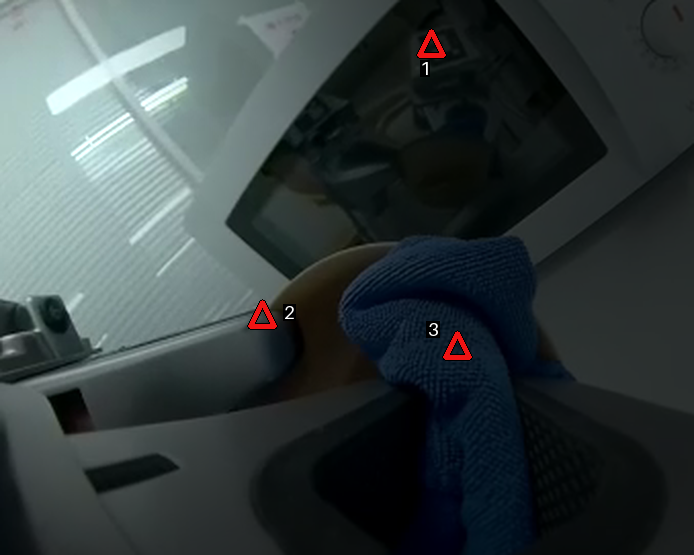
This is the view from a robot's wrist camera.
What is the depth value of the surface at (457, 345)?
7.1 cm
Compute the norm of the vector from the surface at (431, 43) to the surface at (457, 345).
17.6 cm
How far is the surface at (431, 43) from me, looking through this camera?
15.0 cm
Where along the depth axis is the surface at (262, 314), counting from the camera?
12.4 cm
